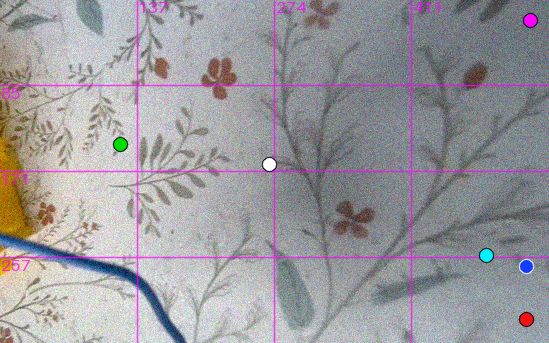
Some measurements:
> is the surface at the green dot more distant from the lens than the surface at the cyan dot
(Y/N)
Y
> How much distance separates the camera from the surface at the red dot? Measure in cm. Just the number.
12.5
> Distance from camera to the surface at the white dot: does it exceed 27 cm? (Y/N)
N
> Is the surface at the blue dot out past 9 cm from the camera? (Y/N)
Y
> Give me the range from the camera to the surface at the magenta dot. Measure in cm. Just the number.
12.8
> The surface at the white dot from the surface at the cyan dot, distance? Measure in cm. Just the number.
7.7
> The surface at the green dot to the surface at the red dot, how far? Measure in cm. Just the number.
17.2
